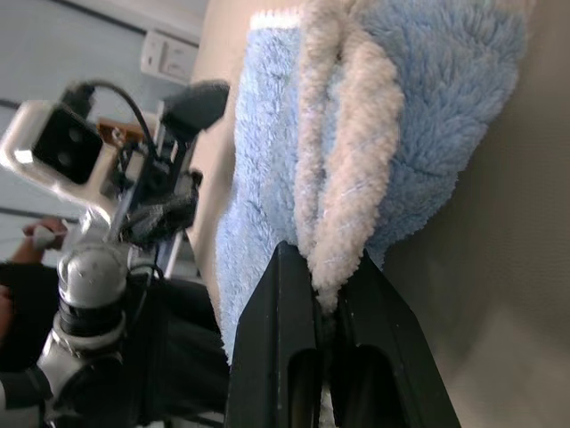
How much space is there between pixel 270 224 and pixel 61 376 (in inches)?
13.54

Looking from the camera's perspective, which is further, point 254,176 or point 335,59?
point 254,176

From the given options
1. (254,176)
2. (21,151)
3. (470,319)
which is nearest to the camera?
(470,319)

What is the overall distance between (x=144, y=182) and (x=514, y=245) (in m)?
0.226

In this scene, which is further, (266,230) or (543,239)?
(266,230)

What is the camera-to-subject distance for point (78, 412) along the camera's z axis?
1.119 feet

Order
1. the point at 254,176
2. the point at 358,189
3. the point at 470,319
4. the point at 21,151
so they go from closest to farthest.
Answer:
the point at 358,189 < the point at 470,319 < the point at 254,176 < the point at 21,151

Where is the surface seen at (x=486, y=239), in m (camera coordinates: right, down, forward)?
(0.048, 0.006, 0.082)

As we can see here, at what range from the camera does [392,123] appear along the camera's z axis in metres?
0.060

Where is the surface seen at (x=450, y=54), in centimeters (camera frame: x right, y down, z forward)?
(3.3, -3.1, 6.8)

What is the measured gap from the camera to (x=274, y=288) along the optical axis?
0.215ft

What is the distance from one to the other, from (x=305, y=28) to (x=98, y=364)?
14.87 inches

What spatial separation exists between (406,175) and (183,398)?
3.046 feet

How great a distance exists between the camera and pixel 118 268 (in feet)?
1.049

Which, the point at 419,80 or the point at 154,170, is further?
the point at 154,170

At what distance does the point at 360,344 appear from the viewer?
59 millimetres

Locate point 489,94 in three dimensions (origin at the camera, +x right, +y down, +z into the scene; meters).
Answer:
(0.043, -0.024, 0.071)

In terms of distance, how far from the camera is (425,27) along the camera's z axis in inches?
2.69

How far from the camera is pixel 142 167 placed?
0.808 ft

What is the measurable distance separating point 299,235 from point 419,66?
41mm

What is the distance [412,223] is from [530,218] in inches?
0.95

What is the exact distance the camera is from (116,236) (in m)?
0.235

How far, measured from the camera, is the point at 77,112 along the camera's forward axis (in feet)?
0.810
